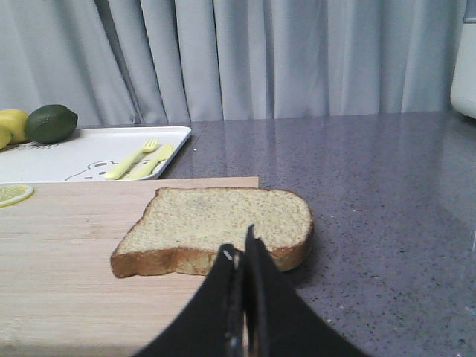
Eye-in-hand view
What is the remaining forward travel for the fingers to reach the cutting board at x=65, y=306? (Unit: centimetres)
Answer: 8.9 centimetres
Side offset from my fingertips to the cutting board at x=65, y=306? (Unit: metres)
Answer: 0.111 metres left
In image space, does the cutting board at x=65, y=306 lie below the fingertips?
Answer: yes
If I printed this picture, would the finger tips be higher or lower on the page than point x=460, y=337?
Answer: higher
